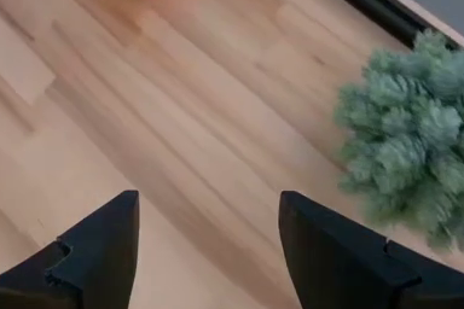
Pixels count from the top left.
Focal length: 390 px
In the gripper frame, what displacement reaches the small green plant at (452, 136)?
right 147mm, down 22mm and forward 113mm

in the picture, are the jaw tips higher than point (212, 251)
yes

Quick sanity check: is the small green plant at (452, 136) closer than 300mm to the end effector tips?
yes

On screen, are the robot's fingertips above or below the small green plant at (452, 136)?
below

